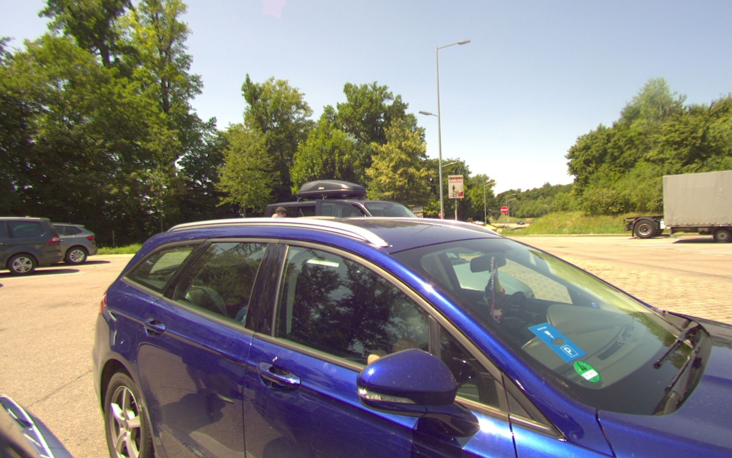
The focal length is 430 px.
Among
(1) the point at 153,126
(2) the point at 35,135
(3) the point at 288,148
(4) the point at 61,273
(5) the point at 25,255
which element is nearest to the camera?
(5) the point at 25,255

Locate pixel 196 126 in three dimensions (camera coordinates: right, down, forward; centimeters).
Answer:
(-1682, -993, 4263)

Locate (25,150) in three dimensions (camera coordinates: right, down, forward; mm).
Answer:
(-18019, -4065, 23056)

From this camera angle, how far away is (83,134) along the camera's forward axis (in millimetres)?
27338

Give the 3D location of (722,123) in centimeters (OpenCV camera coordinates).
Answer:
(3353, -964, 3924)

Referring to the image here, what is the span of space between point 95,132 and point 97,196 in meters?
4.59

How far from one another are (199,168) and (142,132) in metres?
9.43

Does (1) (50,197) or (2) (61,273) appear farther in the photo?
(1) (50,197)

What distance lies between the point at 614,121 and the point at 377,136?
4117 centimetres

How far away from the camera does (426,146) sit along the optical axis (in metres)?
24.1

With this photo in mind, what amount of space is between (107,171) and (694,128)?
43514 mm

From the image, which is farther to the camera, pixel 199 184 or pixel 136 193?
pixel 199 184

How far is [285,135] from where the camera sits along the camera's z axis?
51933 millimetres

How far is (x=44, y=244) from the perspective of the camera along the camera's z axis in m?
13.3

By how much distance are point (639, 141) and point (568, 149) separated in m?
7.18

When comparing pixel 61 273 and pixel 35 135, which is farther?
pixel 35 135

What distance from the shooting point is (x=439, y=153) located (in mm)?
26965

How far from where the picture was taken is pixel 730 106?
3964 centimetres

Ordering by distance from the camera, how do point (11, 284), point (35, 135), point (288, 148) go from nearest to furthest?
point (11, 284)
point (35, 135)
point (288, 148)

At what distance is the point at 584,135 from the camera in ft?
164

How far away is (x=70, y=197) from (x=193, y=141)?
54.3ft

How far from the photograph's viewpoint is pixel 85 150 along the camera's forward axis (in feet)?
83.8

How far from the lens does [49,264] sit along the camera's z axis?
13.4m
